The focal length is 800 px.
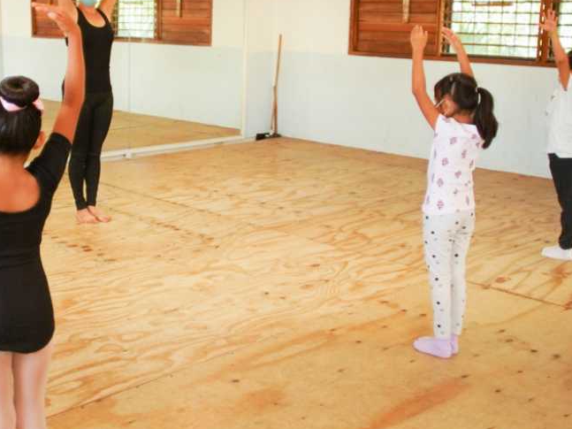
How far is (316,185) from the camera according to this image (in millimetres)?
7176

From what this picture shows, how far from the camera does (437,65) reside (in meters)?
8.37

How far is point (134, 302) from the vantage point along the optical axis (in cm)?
412

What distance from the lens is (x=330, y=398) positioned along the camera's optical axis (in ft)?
10.6

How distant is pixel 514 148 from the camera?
26.2 feet

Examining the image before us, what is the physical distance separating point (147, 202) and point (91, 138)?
3.56 ft

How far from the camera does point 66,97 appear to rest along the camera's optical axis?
7.23 feet

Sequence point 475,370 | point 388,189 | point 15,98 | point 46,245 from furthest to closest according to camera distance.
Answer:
point 388,189 > point 46,245 > point 475,370 > point 15,98

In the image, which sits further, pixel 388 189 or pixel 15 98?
pixel 388 189

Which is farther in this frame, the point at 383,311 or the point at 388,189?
the point at 388,189

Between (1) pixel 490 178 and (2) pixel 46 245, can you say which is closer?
(2) pixel 46 245

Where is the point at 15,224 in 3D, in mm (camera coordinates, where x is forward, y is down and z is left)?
(2001, 25, 687)

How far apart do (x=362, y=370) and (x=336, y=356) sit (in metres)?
0.17

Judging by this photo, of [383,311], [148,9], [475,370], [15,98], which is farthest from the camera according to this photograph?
[148,9]

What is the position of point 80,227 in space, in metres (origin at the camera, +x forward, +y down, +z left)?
(5.48, 0.09, 1.42)

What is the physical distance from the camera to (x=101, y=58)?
5262 mm

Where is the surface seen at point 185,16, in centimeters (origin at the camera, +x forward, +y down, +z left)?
(897, -226, 115)

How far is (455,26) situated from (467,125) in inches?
206

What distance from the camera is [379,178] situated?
760 cm

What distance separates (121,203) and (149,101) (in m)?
2.67

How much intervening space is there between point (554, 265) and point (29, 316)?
3.78 meters

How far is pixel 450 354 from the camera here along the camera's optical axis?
364 centimetres

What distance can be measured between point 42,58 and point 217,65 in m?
2.30
